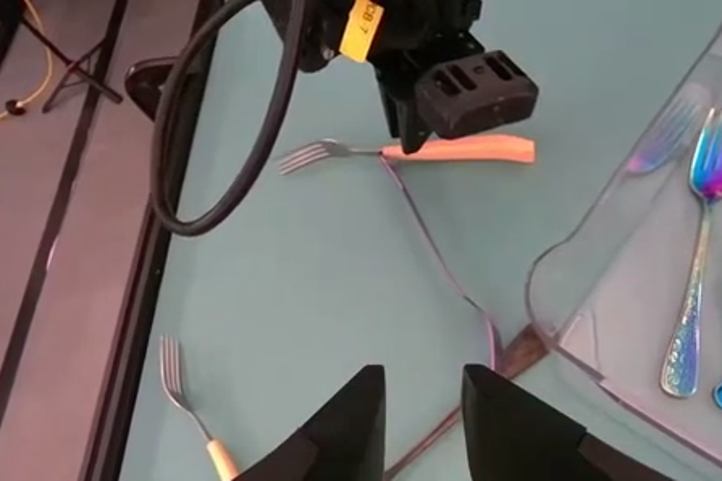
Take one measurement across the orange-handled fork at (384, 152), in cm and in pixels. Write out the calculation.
True span ≈ 20.3 cm
Edges: (279, 158), (533, 145)
Span in pixels = sqrt((533 - 279)^2 + (158 - 145)^2) = 254 px
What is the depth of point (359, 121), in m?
0.43
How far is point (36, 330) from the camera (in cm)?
162.7
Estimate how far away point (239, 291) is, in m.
0.40
